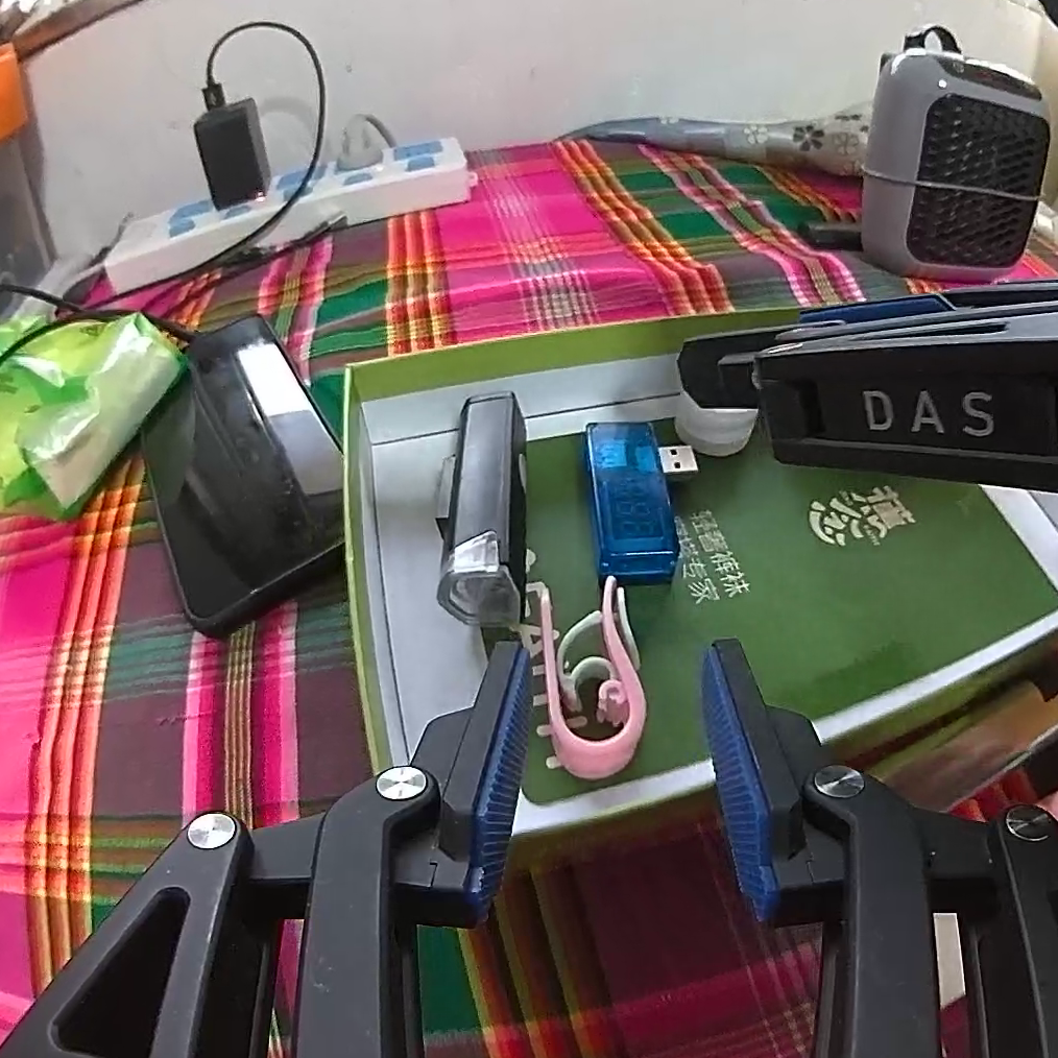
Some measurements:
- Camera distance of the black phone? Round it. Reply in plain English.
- It's about 21 centimeters away.
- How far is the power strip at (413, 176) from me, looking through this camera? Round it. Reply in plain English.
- Somewhere near 35 centimeters.
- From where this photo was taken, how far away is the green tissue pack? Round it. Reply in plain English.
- Somewhere near 18 centimeters.
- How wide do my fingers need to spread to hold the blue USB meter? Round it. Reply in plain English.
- 2 centimeters or so.
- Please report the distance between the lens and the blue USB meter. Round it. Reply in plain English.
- It's 17 centimeters away.
